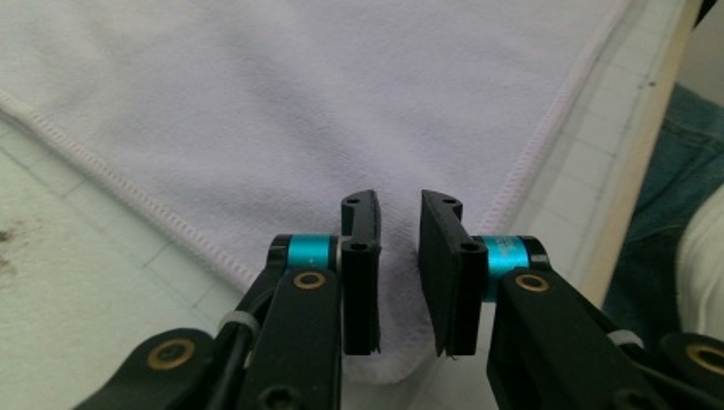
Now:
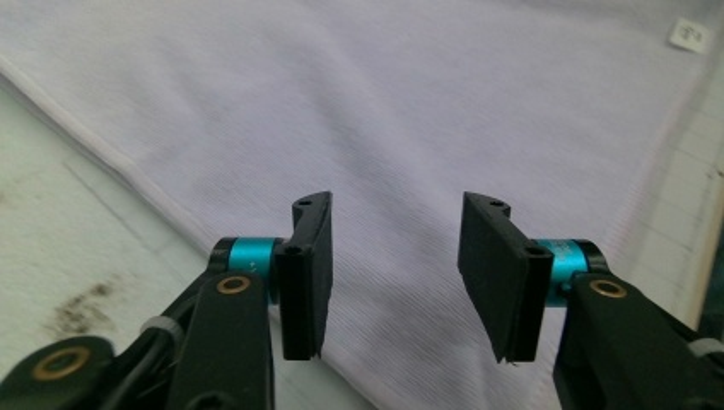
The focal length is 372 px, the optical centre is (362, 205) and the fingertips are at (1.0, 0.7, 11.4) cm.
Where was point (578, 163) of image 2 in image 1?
[503, 80]
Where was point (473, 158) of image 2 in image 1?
[394, 81]
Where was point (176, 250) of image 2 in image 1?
[83, 192]
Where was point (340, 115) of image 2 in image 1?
[257, 49]
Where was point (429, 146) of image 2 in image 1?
[349, 72]
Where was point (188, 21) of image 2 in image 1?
out of view
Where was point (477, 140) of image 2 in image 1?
[400, 64]
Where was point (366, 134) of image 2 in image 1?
[283, 65]
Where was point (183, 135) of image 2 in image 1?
[90, 80]
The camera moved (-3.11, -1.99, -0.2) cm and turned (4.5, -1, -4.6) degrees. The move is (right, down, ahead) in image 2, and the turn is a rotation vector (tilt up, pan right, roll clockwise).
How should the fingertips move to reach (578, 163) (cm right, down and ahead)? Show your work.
In image 1: (503, 80)
Lens distortion: small
Corrected for the turn = (503, 80) rotated by (-4.5, 1, 4.6) degrees = (516, 123)
Shift in x = 516 - 578 = -62 px
Pixels from centre = 516 - 362 = 154 px
Depth = (focal length * move right - pixels from centre * move ahead) / shift = (372 * (-3.11) - 154 * (-0.2)) / (-62) = (-1156.92 - (-30.8)) / (-62) = -1126.12 / (-62) = 18.2 cm
Right of the camera = (x - centre x) * depth / focal length = (578 - 362) * 18.2 / 372 = 10.6 cm
Down from the camera = (y - centre y) * depth / focal length = (163 - 205) * 18.2 / 372 = -2.1 cm
From the fingertips = (right, down, depth) - fingertips = (10.6, -2.1, 18.2) - (1.0, 0.7, 11.4) = (9.6, -2.8, 6.8) cm
Is that point where the fingertips would close? no
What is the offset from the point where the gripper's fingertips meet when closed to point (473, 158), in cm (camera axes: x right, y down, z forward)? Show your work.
In image 1: (394, 81)
Lens distortion: small
Corrected for the turn = (394, 81) rotated by (-4.5, 1, 4.6) degrees = (408, 116)
Shift in x = 408 - 473 = -65 px
Pixels from centre = 408 - 362 = 46 px
Depth = (focal length * move right - pixels from centre * move ahead) / shift = (372 * (-3.11) - 46 * (-0.2)) / (-65) = (-1156.92 - (-9.2)) / (-65) = -1147.72 / (-65) = 17.7 cm
Right of the camera = (x - centre x) * depth / focal length = (473 - 362) * 17.7 / 372 = 5.3 cm
Down from the camera = (y - centre y) * depth / focal length = (158 - 205) * 17.7 / 372 = -2.2 cm
From the fingertips = (right, down, depth) - fingertips = (5.3, -2.2, 17.7) - (1.0, 0.7, 11.4) = (4.3, -2.9, 6.3) cm
Is that point where the fingertips would close? no
